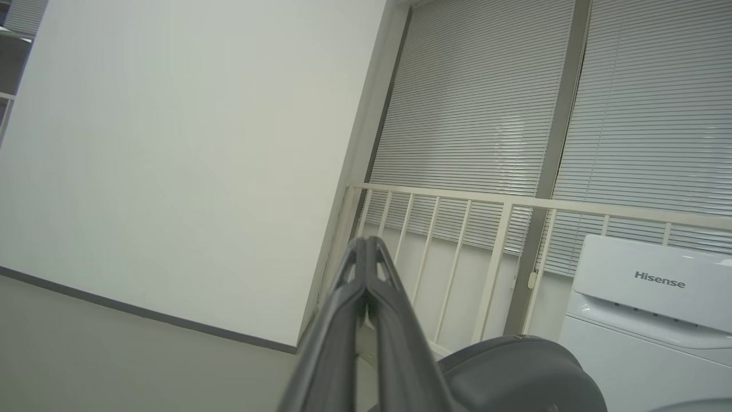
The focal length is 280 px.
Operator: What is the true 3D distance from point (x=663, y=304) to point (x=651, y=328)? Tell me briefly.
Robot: ~37 millimeters
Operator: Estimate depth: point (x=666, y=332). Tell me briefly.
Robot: Looks like 359 millimeters.
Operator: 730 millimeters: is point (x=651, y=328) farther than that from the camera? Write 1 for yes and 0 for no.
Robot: 0
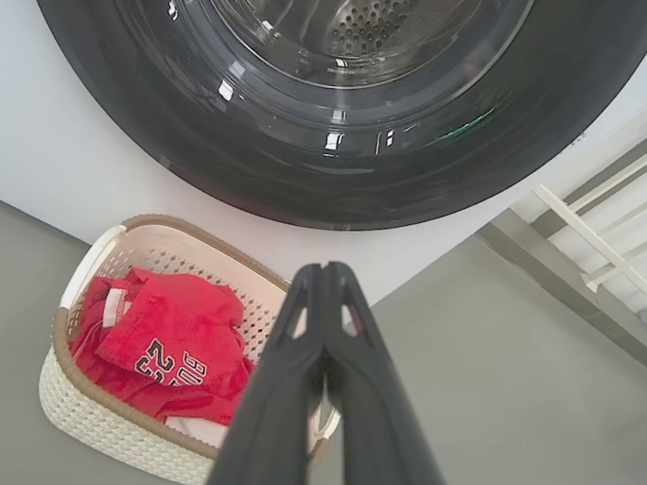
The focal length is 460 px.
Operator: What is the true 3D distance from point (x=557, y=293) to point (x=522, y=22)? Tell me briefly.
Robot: ~1680 millimeters
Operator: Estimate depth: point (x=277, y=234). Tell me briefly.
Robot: Looks like 565 millimeters.
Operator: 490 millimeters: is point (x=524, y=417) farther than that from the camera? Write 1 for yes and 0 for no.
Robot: 1
